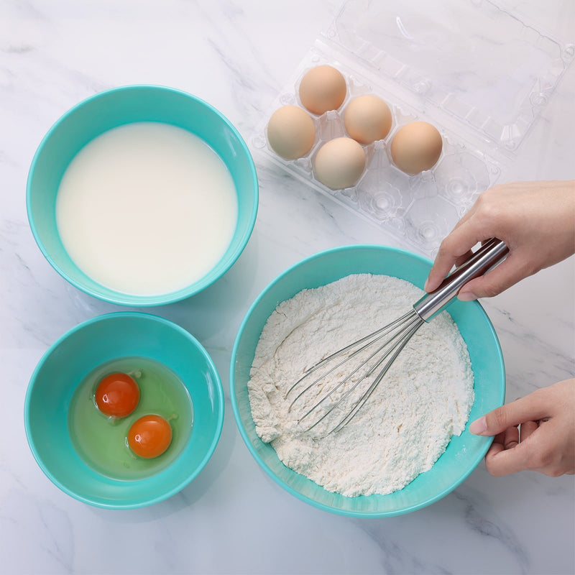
Please estimate how far the teal bowl with milk @ (143, 195) lies from the large teal bowl @ (456, 448). In centimetres, please. Tell me briefly.
36.3 cm or so.

How far is the teal bowl with milk @ (143, 195) from where the picture was taken (centimetres)? Tell me briefly.
Close to 74.8 cm.

Say the depth of the large teal bowl @ (456, 448). In centimetres, please. Answer in a sentence.
It's roughly 72.6 cm from the lens.

